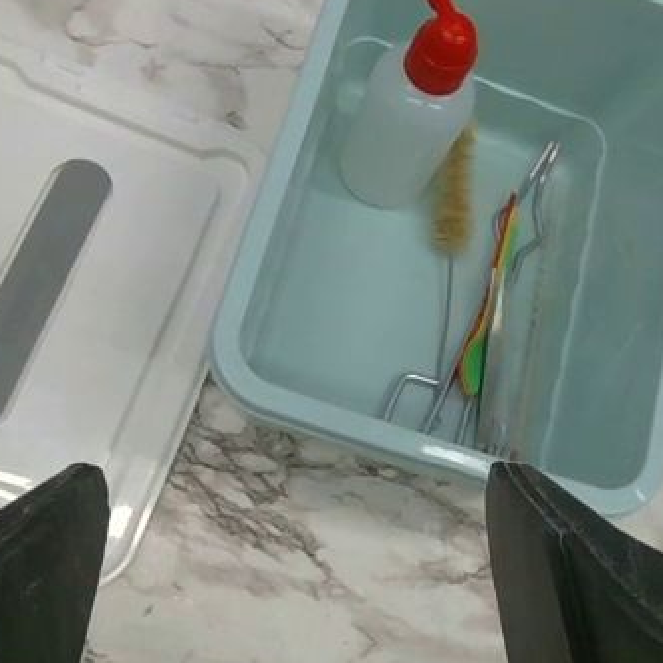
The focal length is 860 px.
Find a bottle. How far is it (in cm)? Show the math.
Pixel: (419, 94)
Edges: (373, 70), (472, 104)
Size in pixels = √((472 - 373)² + (104 - 70)²) = 105 px
True size ≈ 5.7 cm
Depth = focal length × true size / size in pixels = 860 × 5.7 / 105 = 46.7 cm
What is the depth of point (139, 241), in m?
0.500
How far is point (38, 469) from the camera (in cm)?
45.7
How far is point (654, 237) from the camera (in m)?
0.452
